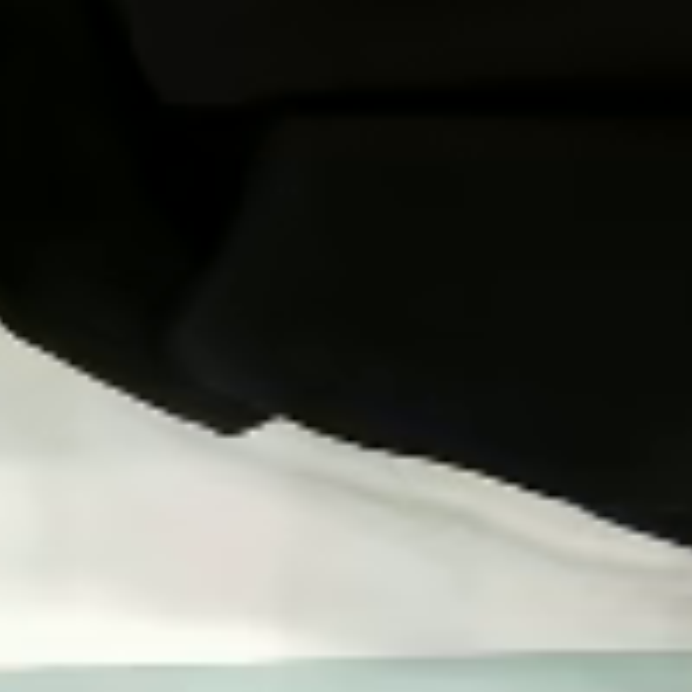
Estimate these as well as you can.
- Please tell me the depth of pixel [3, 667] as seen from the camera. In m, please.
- 0.296 meters
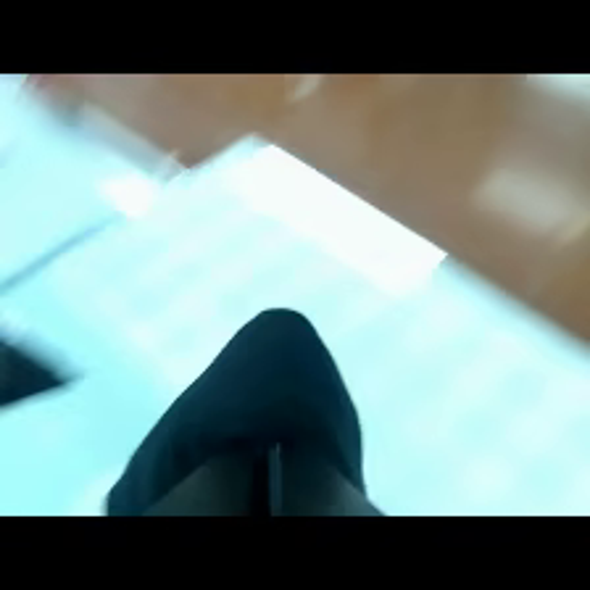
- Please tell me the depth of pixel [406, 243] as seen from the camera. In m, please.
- 0.765 meters
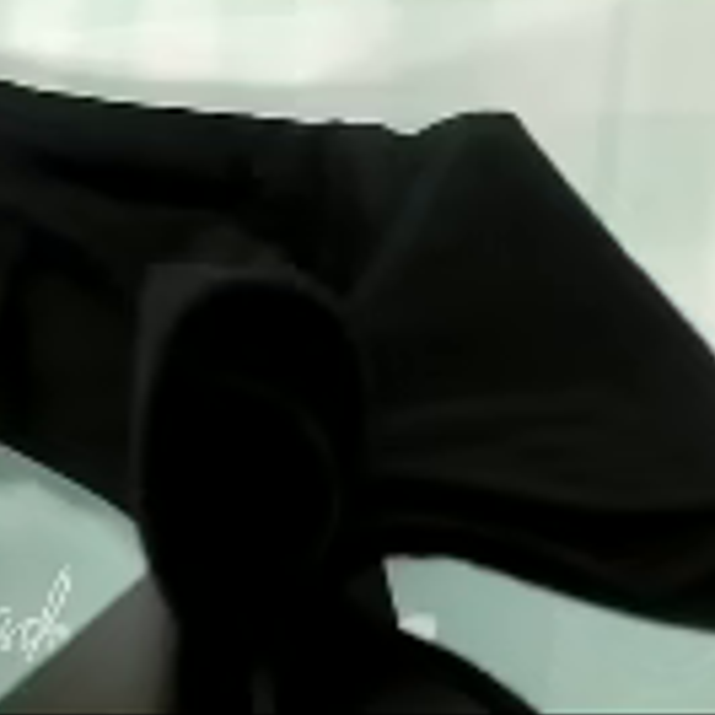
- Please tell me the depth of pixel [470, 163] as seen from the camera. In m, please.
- 0.395 meters
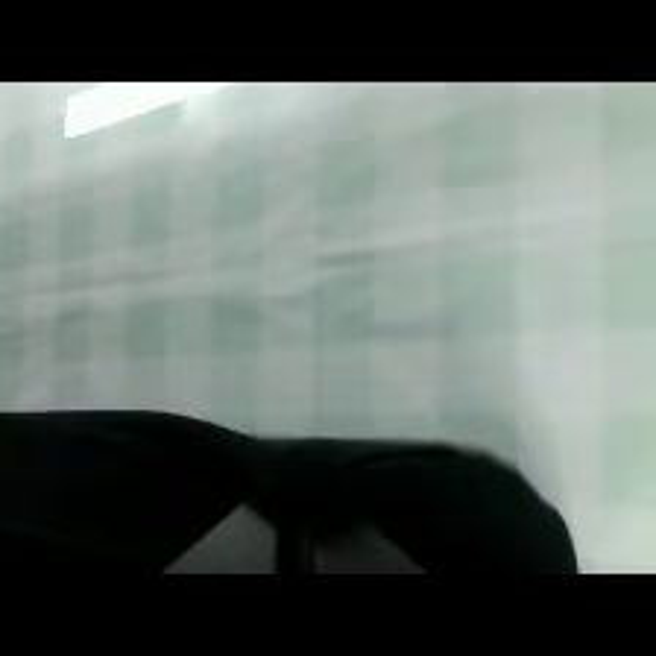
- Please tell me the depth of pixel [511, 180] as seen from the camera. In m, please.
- 0.336 meters
